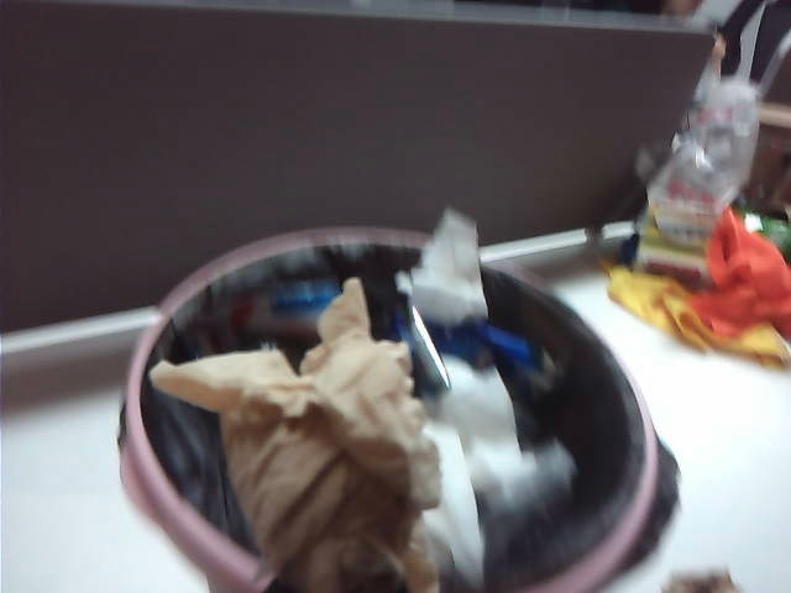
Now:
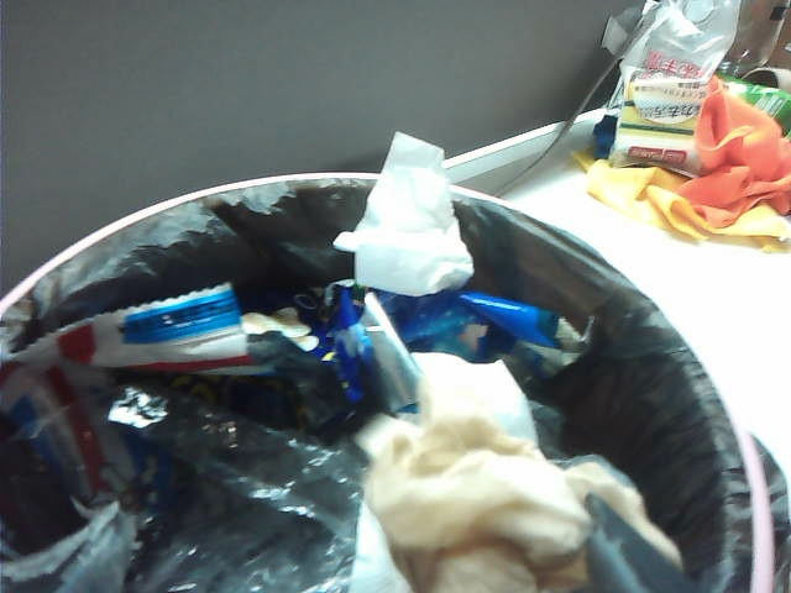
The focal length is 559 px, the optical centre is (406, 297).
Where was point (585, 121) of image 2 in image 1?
[616, 237]
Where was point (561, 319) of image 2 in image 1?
[545, 354]
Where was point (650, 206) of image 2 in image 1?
[664, 313]
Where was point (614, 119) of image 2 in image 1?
[639, 237]
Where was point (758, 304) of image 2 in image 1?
[751, 411]
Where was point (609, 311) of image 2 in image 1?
[578, 355]
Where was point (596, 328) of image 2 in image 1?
[569, 366]
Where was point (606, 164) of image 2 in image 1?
[628, 274]
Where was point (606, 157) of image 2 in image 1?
[630, 269]
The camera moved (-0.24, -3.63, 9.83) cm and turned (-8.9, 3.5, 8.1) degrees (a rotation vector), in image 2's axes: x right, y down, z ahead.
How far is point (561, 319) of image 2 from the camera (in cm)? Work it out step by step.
Same point in image 1: (545, 354)
Lens distortion: small
Corrected for the turn = (545, 354) rotated by (8.9, -3.5, -8.1) degrees = (510, 250)
Parallax in y = 250 - 319 = -69 px
Pixels from centre = 250 - 297 = -47 px
Depth = (focal length · move down - pixels from centre · move ahead) / parallax = (559 · (-3.63) - (-47) · 9.83) / (-69) = (-2029.17 - (-462.01)) / (-69) = -1567.16 / (-69) = 22.7 cm
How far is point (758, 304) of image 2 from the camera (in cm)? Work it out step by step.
Same point in image 1: (751, 411)
Lens distortion: small
Corrected for the turn = (751, 411) rotated by (8.9, -3.5, -8.1) degrees = (708, 276)
Parallax in x = 708 - 758 = -50 px
Pixels from centre = 708 - 406 = 302 px
Depth = (focal length · move right - pixels from centre · move ahead) / parallax = (559 · (-0.24) - 302 · 9.83) / (-50) = (-134.16 - 2968.66) / (-50) = -3102.82 / (-50) = 62.1 cm
